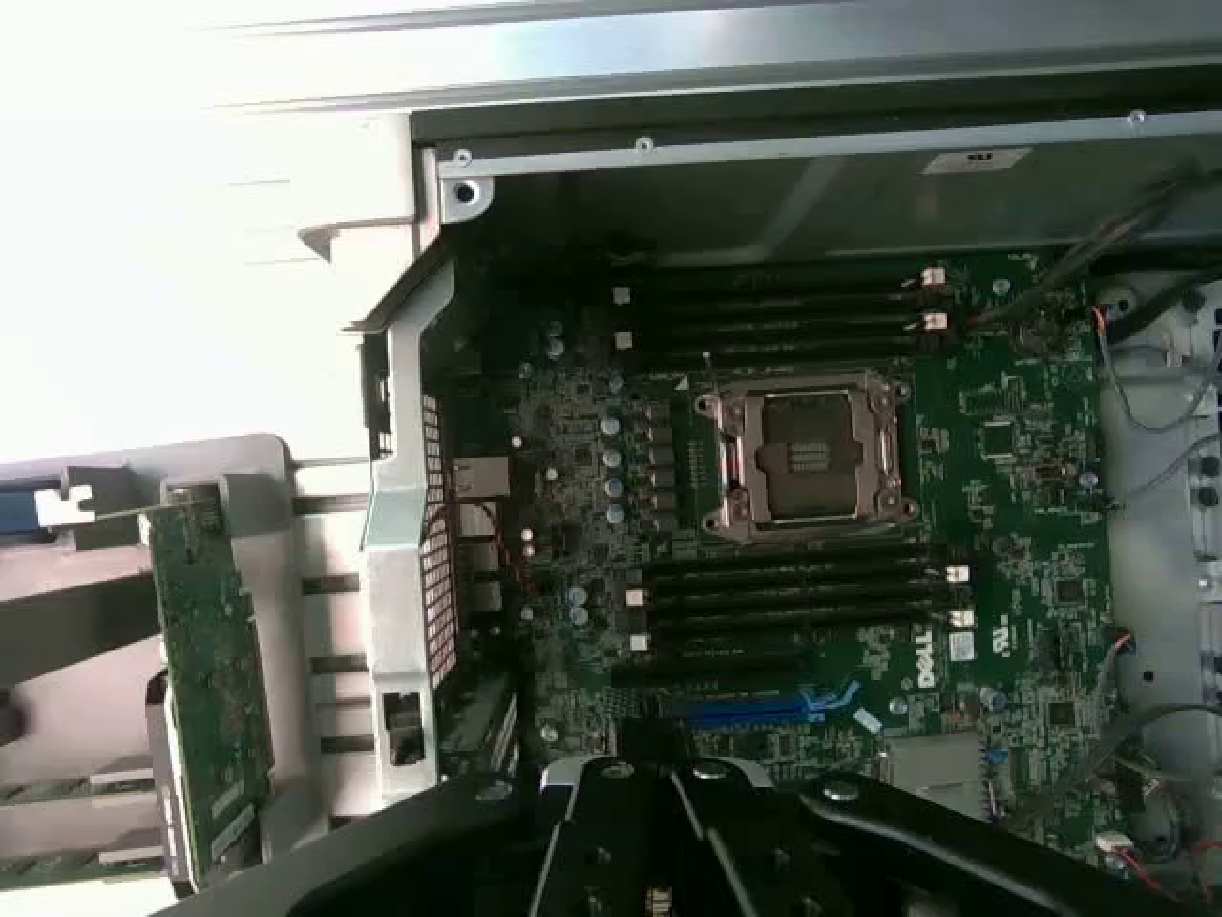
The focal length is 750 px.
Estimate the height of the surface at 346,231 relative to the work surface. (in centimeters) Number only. 16
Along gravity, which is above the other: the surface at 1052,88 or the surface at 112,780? surface at 1052,88
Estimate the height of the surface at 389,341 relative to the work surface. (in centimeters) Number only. 15
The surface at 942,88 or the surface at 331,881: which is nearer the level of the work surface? surface at 942,88
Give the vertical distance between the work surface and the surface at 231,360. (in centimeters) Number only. 0
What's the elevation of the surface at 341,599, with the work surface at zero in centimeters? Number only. 0
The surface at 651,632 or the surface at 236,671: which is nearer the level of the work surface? surface at 651,632
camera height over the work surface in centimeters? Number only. 36
